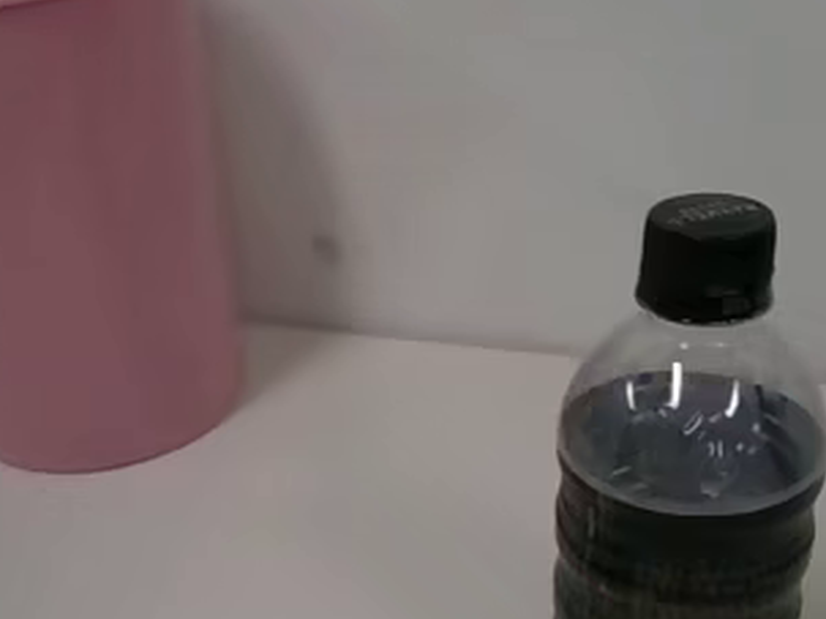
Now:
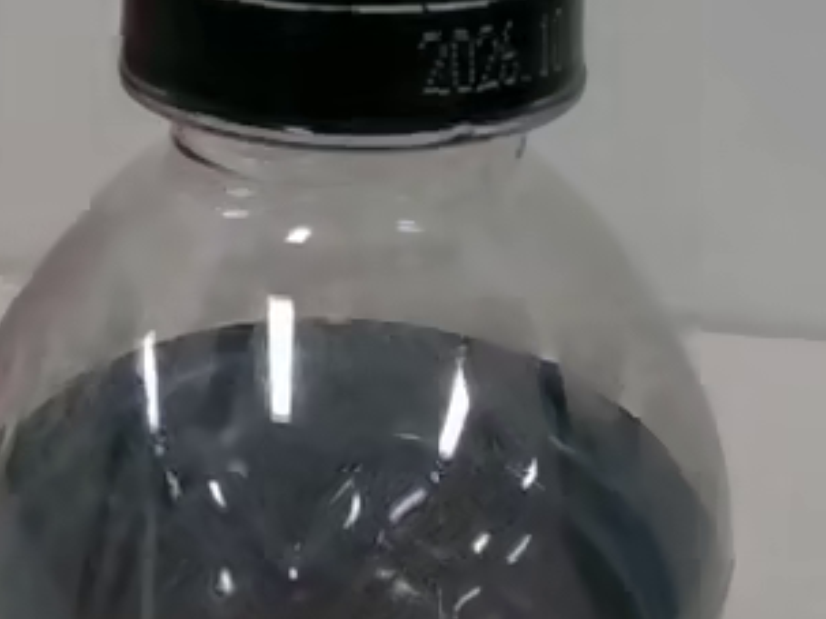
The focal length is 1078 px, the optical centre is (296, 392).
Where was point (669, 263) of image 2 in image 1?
out of view
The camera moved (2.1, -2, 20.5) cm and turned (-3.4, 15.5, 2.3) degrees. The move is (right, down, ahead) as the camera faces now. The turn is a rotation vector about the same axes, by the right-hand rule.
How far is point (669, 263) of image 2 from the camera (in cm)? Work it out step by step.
Same point in image 1: out of view, so can't triangulate
Depth by eye ~ 35.0 cm
